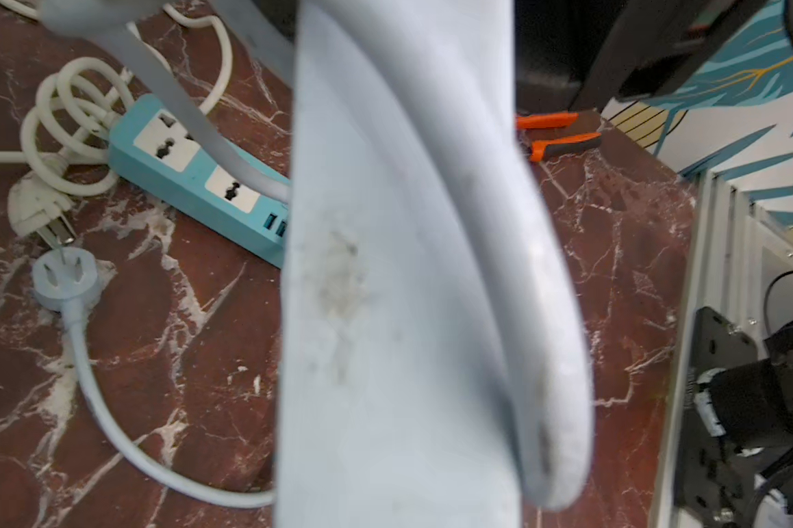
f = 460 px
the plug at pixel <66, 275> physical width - 4cm
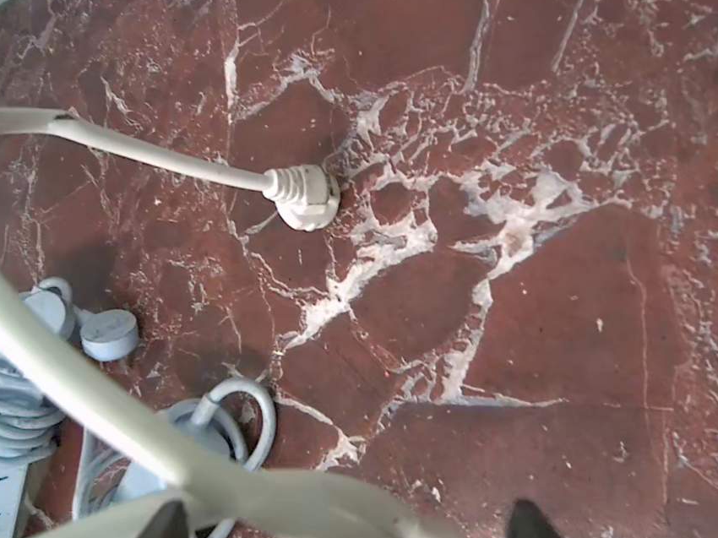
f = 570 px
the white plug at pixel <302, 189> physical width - 3cm
